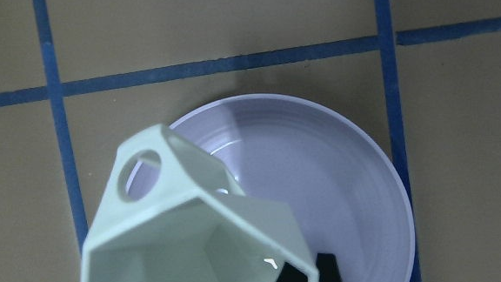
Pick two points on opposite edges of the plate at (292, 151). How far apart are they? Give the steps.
True span ≈ 15.8 cm
Edges: (232, 96), (411, 265)
Apparent span = sqrt((411 - 232)^2 + (265 - 96)^2) = 246 px
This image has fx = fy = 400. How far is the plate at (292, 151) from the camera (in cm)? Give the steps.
Distance = focal length * true span / apparent span = 400 * 15.8 / 246 = 25.7 cm
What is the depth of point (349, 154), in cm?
26.6
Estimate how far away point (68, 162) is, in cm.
29.5
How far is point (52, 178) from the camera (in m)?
0.30
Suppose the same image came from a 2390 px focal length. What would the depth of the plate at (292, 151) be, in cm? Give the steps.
Distance = focal length * true span / apparent span = 2390 * 15.8 / 246 = 153.5 cm
